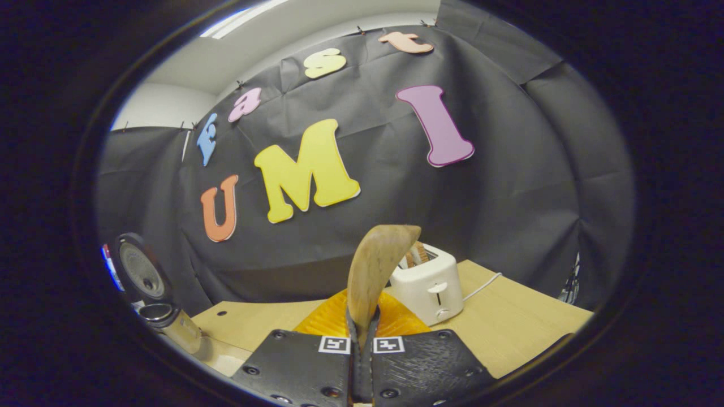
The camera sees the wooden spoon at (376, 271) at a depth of 3.7 inches.
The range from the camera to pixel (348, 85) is 20.4 inches.
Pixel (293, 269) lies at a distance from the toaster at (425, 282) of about 18.4 inches.
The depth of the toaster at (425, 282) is 11.9 inches.
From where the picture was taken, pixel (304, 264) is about 23.3 inches away.
